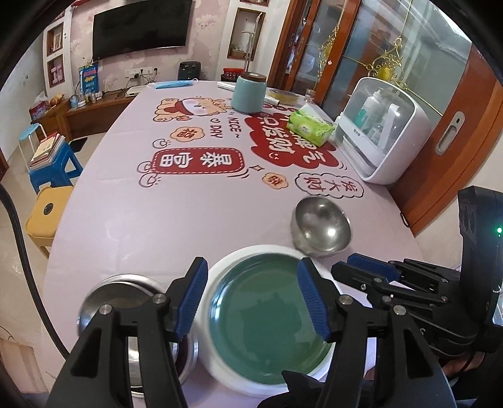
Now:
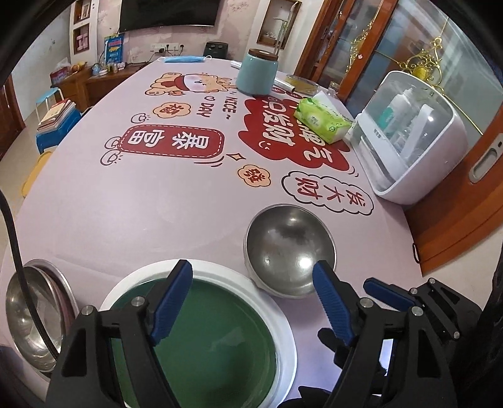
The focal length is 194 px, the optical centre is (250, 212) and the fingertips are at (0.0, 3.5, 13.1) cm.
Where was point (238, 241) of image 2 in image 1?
[283, 229]
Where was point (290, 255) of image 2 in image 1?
[322, 229]
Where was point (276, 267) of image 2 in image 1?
[316, 238]
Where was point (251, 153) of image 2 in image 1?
[267, 163]
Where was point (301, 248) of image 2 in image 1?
[328, 223]
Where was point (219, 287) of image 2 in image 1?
[288, 255]
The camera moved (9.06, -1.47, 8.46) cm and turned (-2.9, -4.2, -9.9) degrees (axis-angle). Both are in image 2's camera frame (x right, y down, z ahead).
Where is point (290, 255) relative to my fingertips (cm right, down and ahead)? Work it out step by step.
Match in image 1: (322, 229)
Lens distortion: too large to triangulate
Depth by eye: about 22.0 cm
Right of the camera: about 4.7 cm
Down from the camera: about 5.0 cm
Offset = (right, down, depth) - fingertips = (4.7, 5.0, 22.0) - (0.0, 3.5, 13.1) = (4.7, 1.5, 8.9) cm
Between the fingers? no
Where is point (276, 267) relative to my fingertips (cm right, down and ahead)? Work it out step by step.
Match in image 1: (316, 238)
Lens distortion: small
Without the rotation = (316, 238) rotated by (2.9, 4.2, 9.9) degrees = (327, 241)
Disparity in x = 327 - 276 = 51 px
Pixels from centre = 327 - 250 = 77 px
Depth = (focal length * move right - pixels from centre * move ahead) / disparity = (194 * 9.06 - 77 * 8.46) / 51 = (1757.64 - 651.42) / 51 = 1106.22 / 51 = 21.7 cm
Right of the camera: about 3.0 cm
Down from the camera: about 6.4 cm
Offset = (right, down, depth) - fingertips = (3.0, 6.4, 21.7) - (0.0, 3.5, 13.1) = (3.0, 2.9, 8.6) cm
Between the fingers? no
